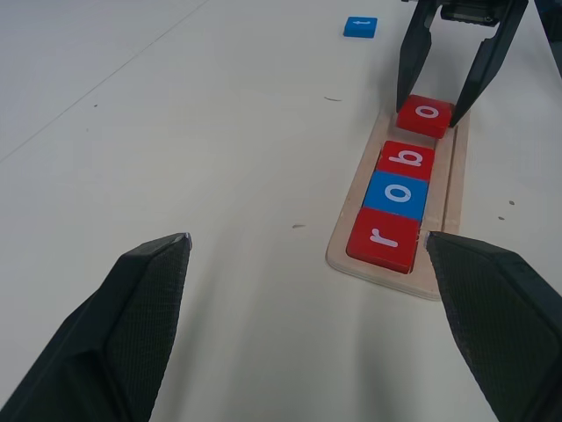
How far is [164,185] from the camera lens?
21.2 centimetres

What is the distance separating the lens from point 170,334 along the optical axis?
0.085 metres

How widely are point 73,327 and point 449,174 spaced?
0.692 ft

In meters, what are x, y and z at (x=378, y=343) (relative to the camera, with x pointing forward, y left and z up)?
(0.148, -0.042, -0.056)

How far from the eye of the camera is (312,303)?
0.528 feet

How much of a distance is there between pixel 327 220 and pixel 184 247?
106 millimetres

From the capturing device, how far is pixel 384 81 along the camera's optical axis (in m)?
0.281

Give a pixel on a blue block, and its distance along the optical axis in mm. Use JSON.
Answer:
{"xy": [360, 26], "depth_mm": 328}

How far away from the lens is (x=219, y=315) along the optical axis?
15.9cm

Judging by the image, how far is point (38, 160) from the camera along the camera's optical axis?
0.231 metres

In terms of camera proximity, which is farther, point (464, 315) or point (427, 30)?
point (427, 30)

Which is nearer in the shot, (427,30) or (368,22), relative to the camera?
(427,30)

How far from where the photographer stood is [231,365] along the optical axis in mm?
145

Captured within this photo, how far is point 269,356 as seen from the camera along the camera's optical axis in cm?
14.7

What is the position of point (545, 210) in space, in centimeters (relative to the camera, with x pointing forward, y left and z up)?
(19.0, -14.7, 0.2)

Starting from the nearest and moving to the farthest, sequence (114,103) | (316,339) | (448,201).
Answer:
(316,339)
(448,201)
(114,103)

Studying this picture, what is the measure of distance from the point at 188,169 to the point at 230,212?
0.047 m

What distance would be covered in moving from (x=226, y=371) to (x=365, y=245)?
0.089m
